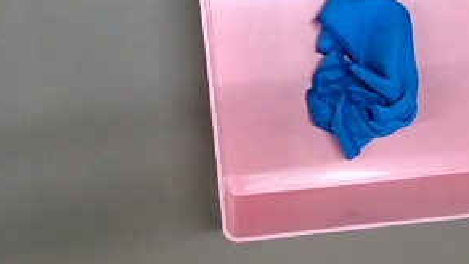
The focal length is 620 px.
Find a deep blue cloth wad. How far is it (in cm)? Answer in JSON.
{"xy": [363, 95], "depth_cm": 58.9}
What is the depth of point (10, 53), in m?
0.626
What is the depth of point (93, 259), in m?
0.657
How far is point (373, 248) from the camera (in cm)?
65.6
